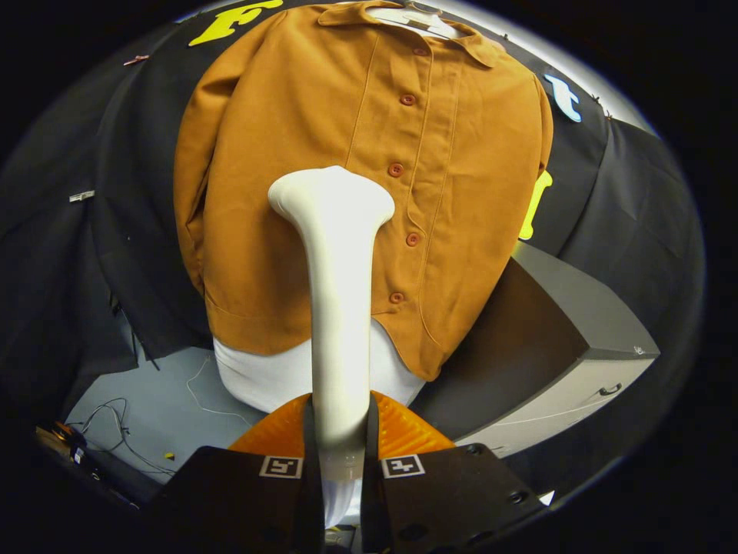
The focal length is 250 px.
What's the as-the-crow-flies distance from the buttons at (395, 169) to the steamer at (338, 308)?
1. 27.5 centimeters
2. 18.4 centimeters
2.
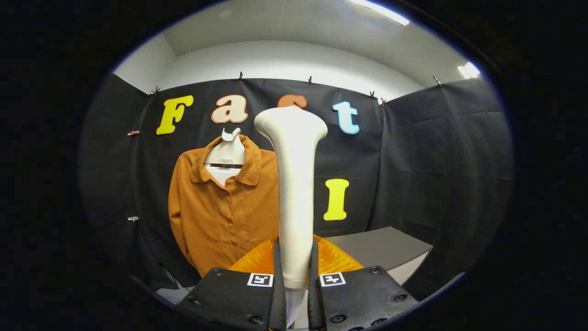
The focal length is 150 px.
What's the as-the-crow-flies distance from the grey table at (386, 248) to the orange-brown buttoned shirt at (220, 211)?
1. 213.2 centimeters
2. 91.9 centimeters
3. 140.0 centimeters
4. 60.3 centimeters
4.
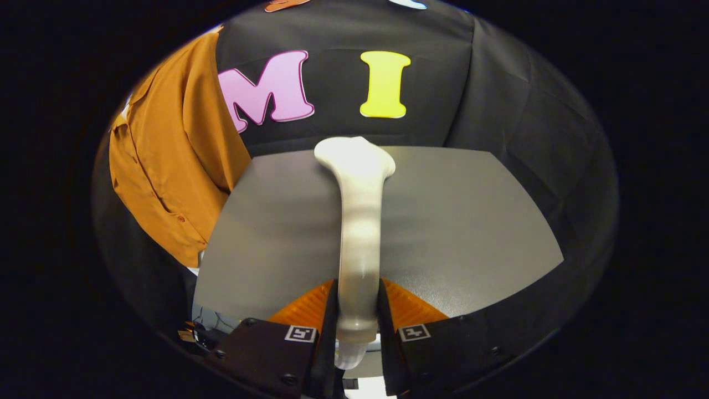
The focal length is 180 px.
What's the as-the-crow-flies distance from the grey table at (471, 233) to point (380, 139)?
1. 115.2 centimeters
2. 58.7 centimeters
2.
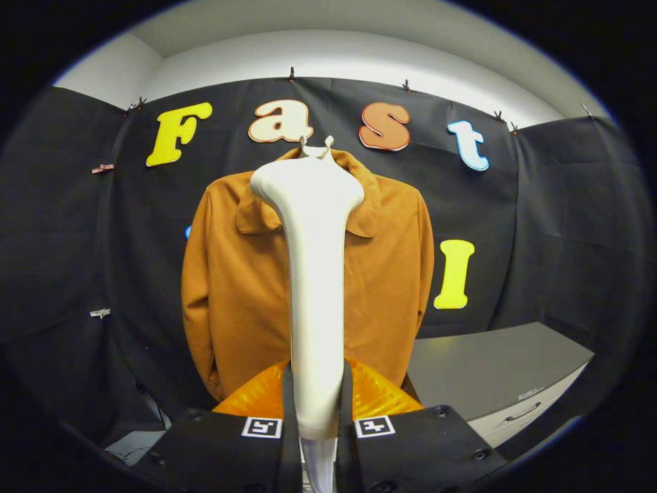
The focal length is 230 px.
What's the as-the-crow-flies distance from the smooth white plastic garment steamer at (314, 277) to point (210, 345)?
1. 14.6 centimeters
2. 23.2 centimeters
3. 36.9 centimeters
3.
